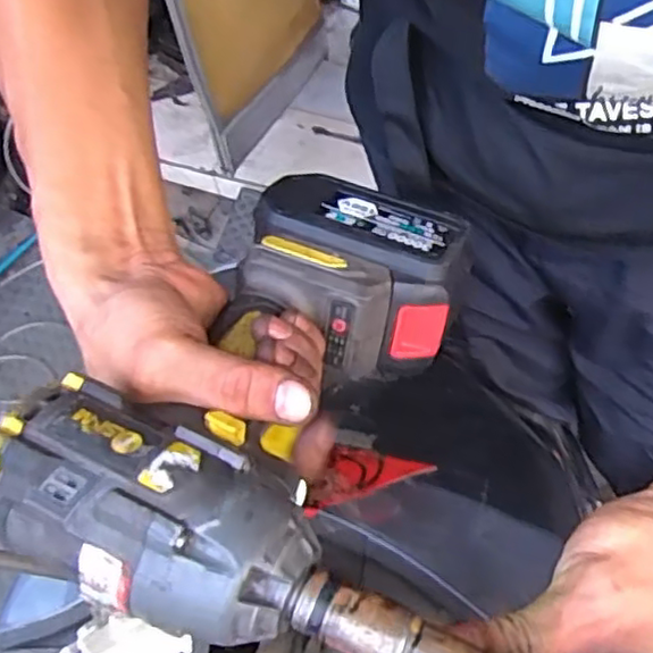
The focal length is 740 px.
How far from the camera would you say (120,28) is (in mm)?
386

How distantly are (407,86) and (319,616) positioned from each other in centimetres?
32.2

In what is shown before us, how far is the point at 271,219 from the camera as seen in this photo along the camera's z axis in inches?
15.85

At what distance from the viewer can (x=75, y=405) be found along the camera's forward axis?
0.280 metres

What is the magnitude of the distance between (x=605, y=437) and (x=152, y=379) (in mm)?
530

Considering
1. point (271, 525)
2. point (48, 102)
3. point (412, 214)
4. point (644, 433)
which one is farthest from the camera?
point (644, 433)

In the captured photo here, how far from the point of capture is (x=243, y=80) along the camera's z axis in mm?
1443

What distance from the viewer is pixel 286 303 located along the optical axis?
0.377m

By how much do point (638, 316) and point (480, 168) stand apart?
168 mm

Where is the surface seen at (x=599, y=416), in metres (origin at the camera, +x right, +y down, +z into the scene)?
(0.260, 0.085, 0.681)

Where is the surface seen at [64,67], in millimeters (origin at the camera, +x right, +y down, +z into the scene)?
(-123, -124, 366)

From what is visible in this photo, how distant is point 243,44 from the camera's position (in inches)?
56.05

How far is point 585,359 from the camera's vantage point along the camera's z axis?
65.5 cm

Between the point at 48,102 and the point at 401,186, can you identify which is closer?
the point at 48,102

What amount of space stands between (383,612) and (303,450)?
0.084 metres

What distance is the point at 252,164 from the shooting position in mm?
1617

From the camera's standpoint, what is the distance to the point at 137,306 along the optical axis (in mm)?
317

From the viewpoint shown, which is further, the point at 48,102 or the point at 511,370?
the point at 511,370

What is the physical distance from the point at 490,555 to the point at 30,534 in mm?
213

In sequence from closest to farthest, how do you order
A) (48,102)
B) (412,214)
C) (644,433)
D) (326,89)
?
(48,102)
(412,214)
(644,433)
(326,89)

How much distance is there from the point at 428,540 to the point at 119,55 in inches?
11.45

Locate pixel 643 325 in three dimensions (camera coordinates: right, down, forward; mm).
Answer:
(236, -1, 528)
